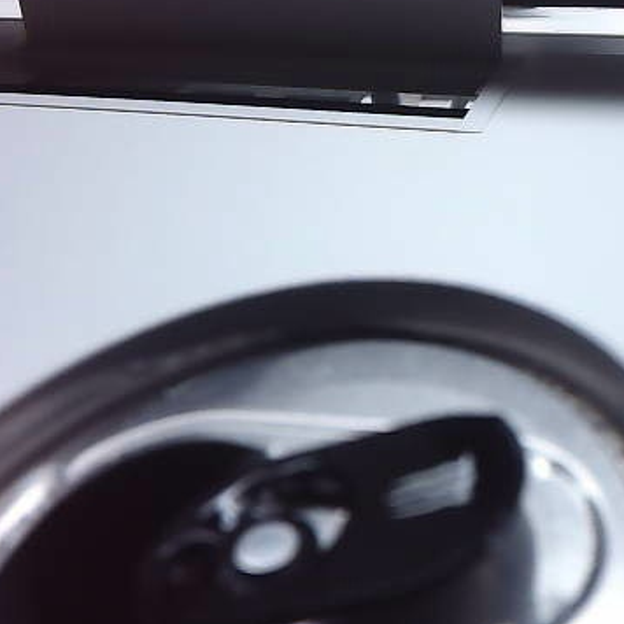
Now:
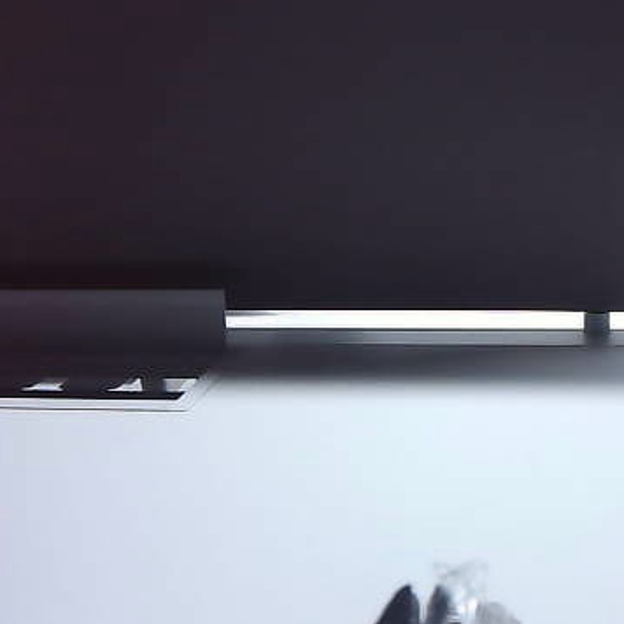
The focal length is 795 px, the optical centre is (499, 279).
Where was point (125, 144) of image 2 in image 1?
out of view
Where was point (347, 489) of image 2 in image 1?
out of view
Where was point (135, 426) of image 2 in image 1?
[419, 149]
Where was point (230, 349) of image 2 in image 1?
[505, 58]
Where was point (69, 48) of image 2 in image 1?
out of view
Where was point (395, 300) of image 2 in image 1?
out of view
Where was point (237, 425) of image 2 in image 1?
[555, 154]
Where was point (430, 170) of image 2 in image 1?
out of view
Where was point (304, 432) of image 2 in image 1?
out of view
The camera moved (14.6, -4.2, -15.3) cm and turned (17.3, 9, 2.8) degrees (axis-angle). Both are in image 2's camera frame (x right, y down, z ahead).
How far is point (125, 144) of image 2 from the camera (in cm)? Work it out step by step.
In image 1: out of view, so can't triangulate
Estimated depth ≈ 65.0 cm
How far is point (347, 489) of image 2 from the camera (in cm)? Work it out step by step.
In image 1: out of view, so can't triangulate
Estimated depth ≈ 47.5 cm
